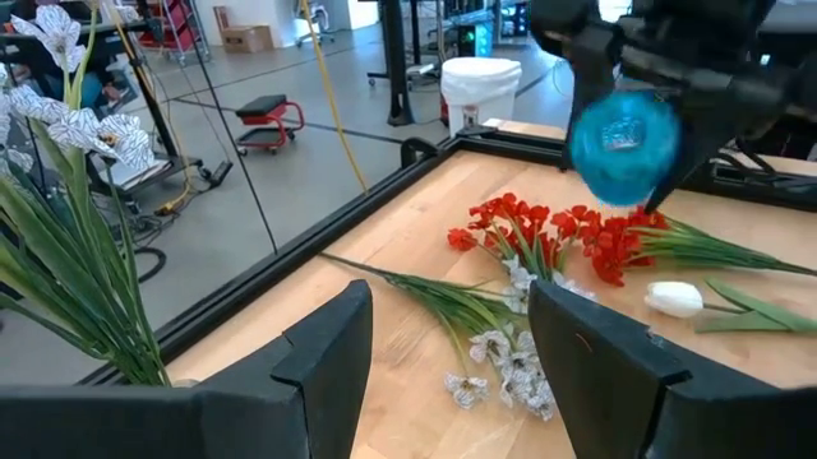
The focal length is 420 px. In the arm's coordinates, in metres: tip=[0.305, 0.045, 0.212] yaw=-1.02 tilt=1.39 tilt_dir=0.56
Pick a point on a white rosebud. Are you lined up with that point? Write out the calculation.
White rosebud: at (673, 297)
Going straight down, the gripper lands: below the image
Error right in the image ~ 0.226 m
Error up in the image ~ 0.217 m
Image right, in the arm's axes = (cos(yaw), sin(yaw)) = (cos(-1.02), sin(-1.02)) = (0.523, -0.852)
Image up, in the arm's axes = (-sin(yaw), cos(yaw)) = (0.852, 0.523)
Move = error right * image right + error up * image up = 0.226 * (0.523, -0.852) + 0.217 * (0.852, 0.523) = (0.303, -0.079) m
New position = tip + move = (0.305, 0.045) + (0.303, -0.079) = (0.608, -0.034) m
Distance to move = sqrt(0.303**2 + (-0.079)**2) = 0.313 m
Lined up (within 0.02 m)? 0.313 >= 0.02, so no
